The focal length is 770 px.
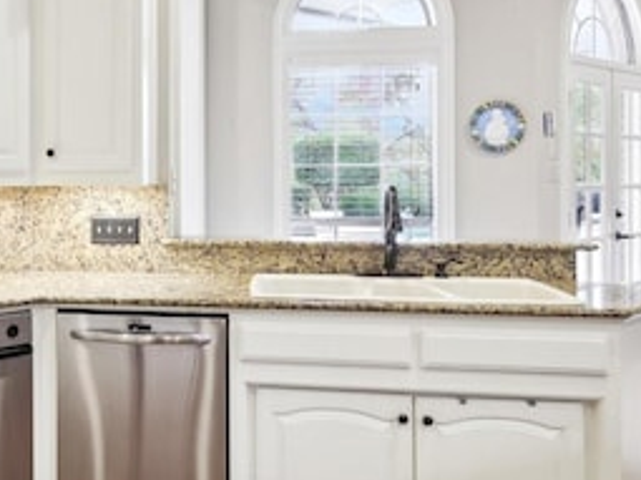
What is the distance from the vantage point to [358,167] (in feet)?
16.2

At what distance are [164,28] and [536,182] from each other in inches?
108

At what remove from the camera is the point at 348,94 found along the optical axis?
4914 mm

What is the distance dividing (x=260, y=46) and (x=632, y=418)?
3.00m

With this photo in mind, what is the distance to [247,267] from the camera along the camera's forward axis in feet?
10.0

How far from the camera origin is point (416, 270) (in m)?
3.08

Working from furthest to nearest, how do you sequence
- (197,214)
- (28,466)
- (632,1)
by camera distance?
(632,1) → (197,214) → (28,466)

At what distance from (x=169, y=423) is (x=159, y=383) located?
137 mm

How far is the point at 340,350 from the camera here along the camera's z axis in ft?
8.37

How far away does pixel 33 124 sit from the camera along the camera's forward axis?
2.66m

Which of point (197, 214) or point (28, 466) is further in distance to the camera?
point (197, 214)

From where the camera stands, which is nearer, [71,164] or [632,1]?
[71,164]

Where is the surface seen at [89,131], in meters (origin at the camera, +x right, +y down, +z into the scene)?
(-0.85, -0.40, 2.70)

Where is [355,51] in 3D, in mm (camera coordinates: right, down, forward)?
(197, -1182, 4877)

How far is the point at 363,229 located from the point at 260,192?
26.6 inches

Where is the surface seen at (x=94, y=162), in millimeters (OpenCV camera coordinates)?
(-832, -285, 2718)

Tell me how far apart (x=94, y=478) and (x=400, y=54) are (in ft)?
10.8

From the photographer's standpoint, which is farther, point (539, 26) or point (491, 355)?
point (539, 26)

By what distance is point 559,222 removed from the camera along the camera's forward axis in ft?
16.7

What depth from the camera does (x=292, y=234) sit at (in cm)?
493

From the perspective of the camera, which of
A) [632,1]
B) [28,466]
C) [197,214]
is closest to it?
[28,466]

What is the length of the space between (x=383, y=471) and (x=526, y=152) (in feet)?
9.24

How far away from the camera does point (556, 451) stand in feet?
8.65
